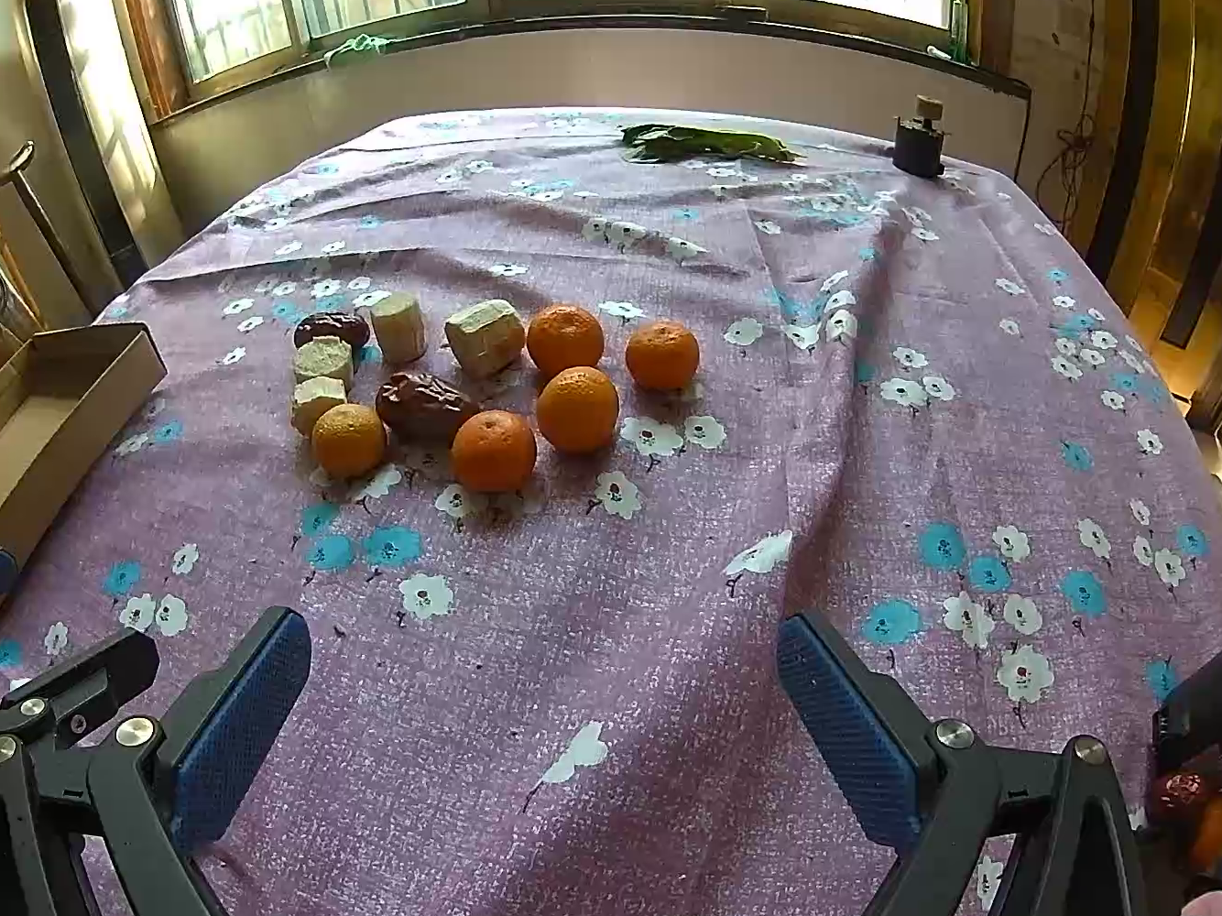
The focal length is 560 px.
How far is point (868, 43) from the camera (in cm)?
84.7
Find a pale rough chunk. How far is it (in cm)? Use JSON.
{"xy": [484, 334], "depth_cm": 26.2}
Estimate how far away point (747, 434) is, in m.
0.23
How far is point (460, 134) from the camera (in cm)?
64.7
